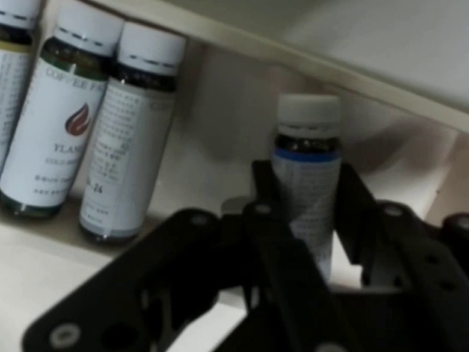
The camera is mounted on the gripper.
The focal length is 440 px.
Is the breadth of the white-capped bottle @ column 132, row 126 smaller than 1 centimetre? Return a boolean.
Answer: False
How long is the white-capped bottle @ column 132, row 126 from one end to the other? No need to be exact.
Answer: 8 centimetres.
